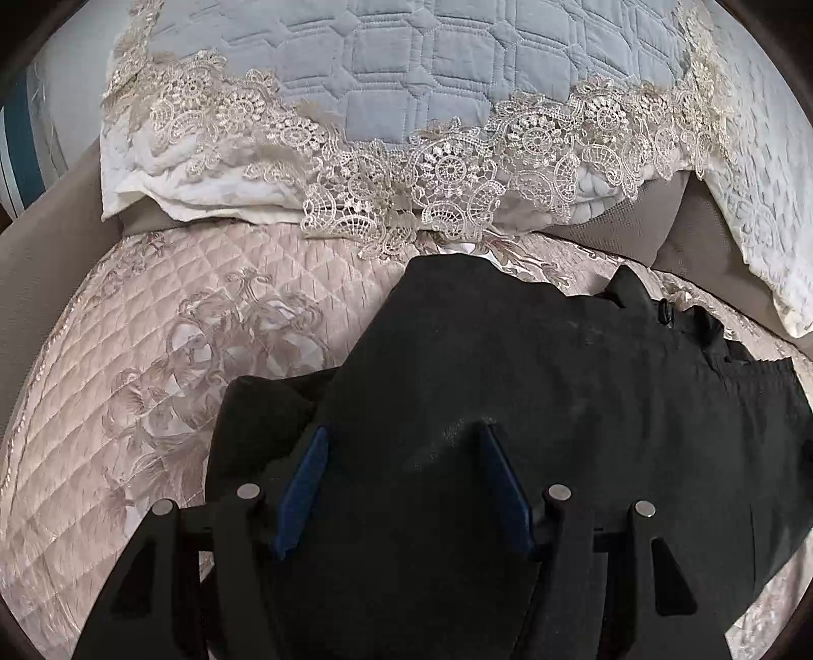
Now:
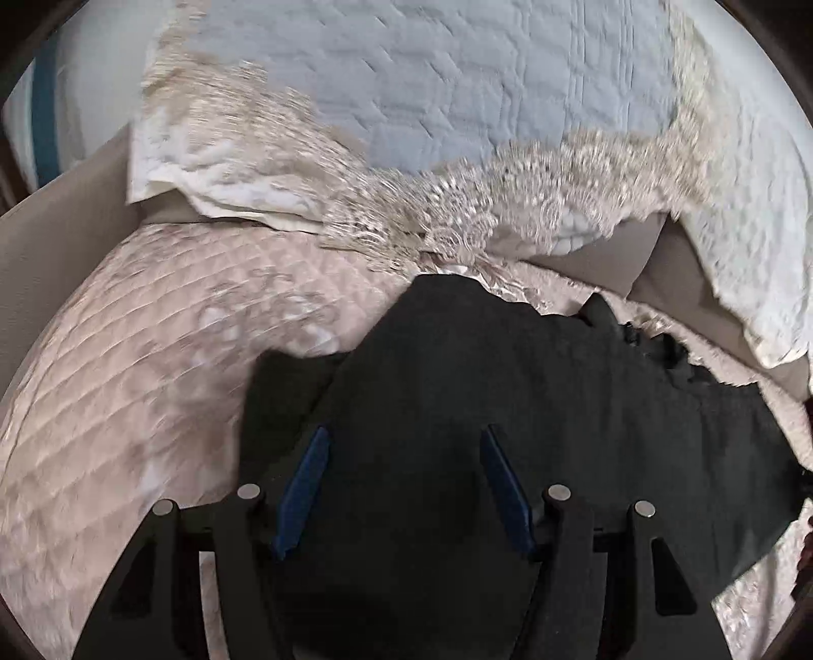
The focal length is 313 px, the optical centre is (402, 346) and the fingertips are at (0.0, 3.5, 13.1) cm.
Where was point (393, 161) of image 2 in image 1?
[373, 130]
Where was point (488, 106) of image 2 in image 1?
[478, 60]
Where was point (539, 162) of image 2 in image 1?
[546, 118]
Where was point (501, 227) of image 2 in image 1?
[508, 195]
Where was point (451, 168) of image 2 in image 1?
[443, 132]
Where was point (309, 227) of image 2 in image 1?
[290, 217]
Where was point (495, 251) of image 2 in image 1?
[504, 223]
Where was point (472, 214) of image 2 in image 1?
[473, 182]
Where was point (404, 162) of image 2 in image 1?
[386, 130]
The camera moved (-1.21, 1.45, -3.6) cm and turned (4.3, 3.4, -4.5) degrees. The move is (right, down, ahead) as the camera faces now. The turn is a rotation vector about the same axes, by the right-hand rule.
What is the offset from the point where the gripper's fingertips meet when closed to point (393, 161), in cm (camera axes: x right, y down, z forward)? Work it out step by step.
Same point in image 1: (373, 130)
Lens distortion: large, but it has little effect on this depth
Without the rotation = (373, 130) rotated by (-4.3, -3.4, 4.5) degrees = (371, 160)
Shift in x = 371 - 393 = -22 px
Pixels from centre = 371 - 402 = -31 px
Depth = (focal length * move right - pixels from centre * move ahead) / shift = (313 * (-1.21) - (-31) * (-3.6)) / (-22) = (-378.73 - 111.6) / (-22) = -490.33 / (-22) = 22.3 cm
Right of the camera ≈ -0.8 cm
Down from the camera ≈ -15.1 cm
Offset = (right, down, depth) - fingertips = (-0.8, -15.1, 22.3) - (0.0, 3.5, 13.1) = (-0.8, -18.6, 9.2) cm
Between the fingers? no
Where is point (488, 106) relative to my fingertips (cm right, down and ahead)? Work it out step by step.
Same point in image 1: (478, 60)
Lens distortion: too large to triangulate
Depth by eye ≈ 19.9 cm
Right of the camera ≈ 7.2 cm
Down from the camera ≈ -20.2 cm
Offset = (right, down, depth) - fingertips = (7.2, -20.2, 19.9) - (0.0, 3.5, 13.1) = (7.2, -23.7, 6.8) cm
Between the fingers? no
